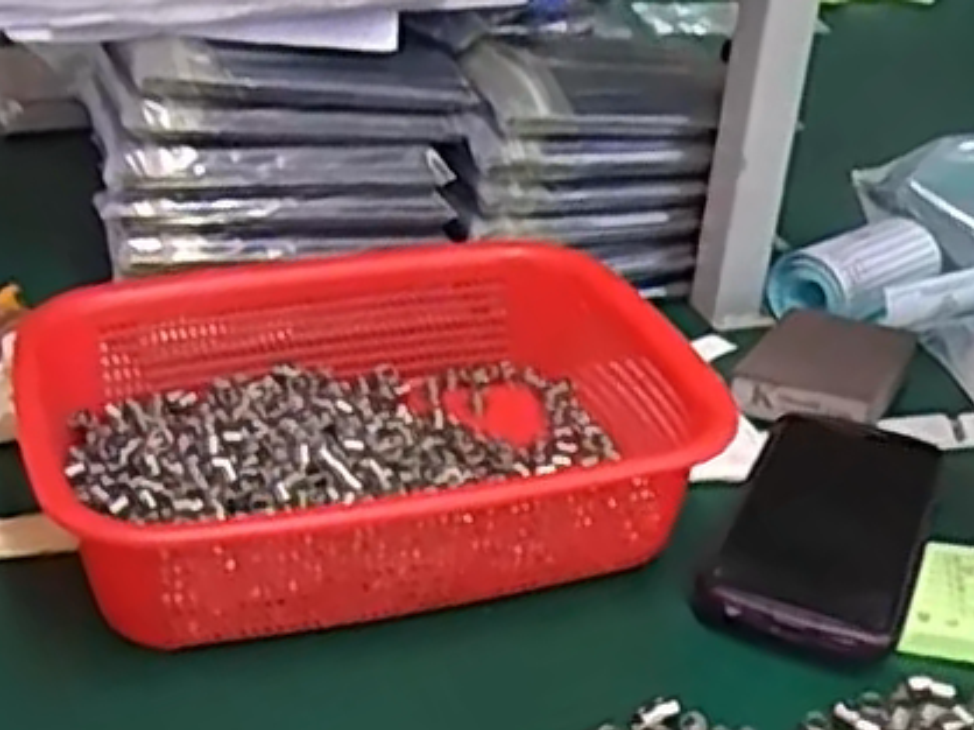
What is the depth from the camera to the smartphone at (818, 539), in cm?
59.7
